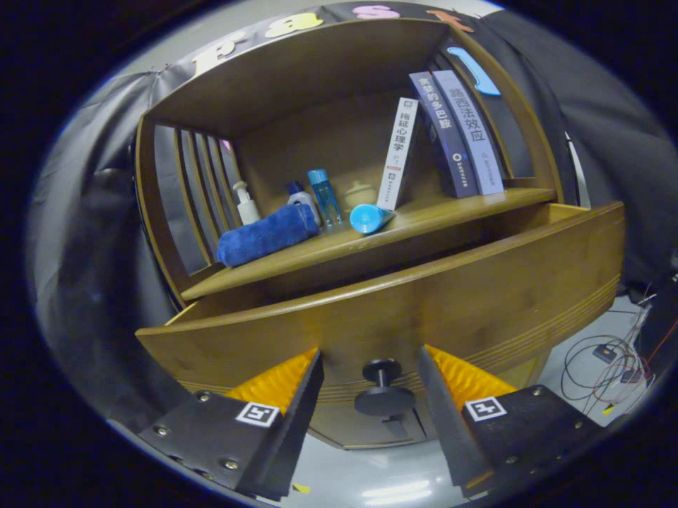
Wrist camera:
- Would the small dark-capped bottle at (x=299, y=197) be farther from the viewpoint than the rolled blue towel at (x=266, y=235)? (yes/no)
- Yes
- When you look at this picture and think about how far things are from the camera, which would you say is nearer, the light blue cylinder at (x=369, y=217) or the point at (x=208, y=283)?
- The light blue cylinder at (x=369, y=217)
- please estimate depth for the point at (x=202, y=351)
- 16.1 centimeters
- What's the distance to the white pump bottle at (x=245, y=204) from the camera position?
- 50.1 centimeters
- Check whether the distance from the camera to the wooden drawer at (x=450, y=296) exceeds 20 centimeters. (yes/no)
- No
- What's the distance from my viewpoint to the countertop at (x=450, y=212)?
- 23.0 centimeters
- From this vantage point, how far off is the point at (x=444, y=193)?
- 43.4 centimeters
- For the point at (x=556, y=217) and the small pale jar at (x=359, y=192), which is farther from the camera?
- The small pale jar at (x=359, y=192)
